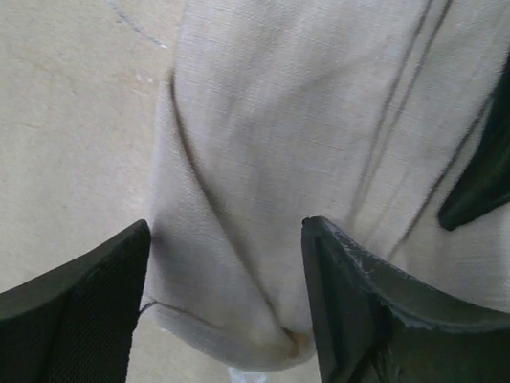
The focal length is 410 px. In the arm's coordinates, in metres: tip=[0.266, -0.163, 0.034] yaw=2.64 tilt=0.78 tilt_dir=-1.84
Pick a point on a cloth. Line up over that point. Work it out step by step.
Cloth: at (350, 23)
Spot straight below the gripper: (239, 220)
Gap right in the picture ≈ 0.040 m
Gap up in the picture ≈ 0.073 m
Picture right, in the arm's axes = (cos(yaw), sin(yaw)) = (cos(2.64), sin(2.64)) = (-0.877, 0.481)
Picture up, in the arm's axes = (-sin(yaw), cos(yaw)) = (-0.481, -0.877)
Move = gap right * picture right + gap up * picture up = 0.040 * (-0.877, 0.481) + 0.073 * (-0.481, -0.877) = (-0.070, -0.045) m
Goal = tip + move = (0.266, -0.163) + (-0.070, -0.045) = (0.196, -0.208) m
Distance to move = sqrt((-0.070)^2 + (-0.045)^2) = 0.083 m
Lined up before the move (within 0.02 m)? 0.083 >= 0.02, so no
